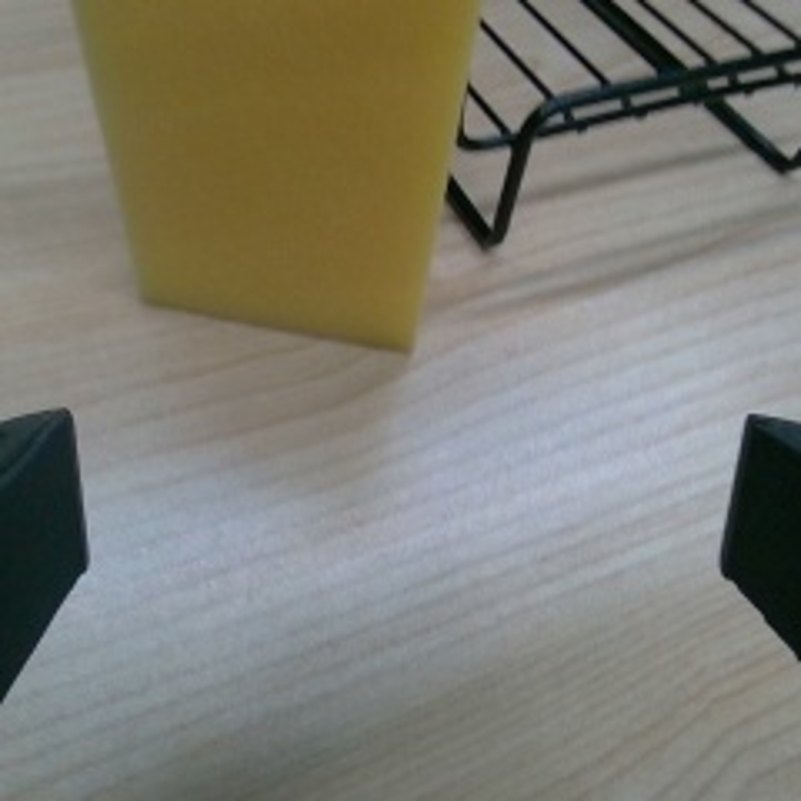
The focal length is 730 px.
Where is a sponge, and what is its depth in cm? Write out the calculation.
Pixel: (285, 151)
Opposite edges: (115, 176), (445, 176)
Size in the image = 445 - 115 = 330 px
Physical size ~ 6.7 cm
Depth = focal length * physical size / size in the image = 730 * 6.7 / 330 = 14.8 cm
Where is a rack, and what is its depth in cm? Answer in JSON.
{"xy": [695, 85], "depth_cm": 17.1}
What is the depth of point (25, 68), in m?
0.235
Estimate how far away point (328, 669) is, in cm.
13.5
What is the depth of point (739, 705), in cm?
13.6
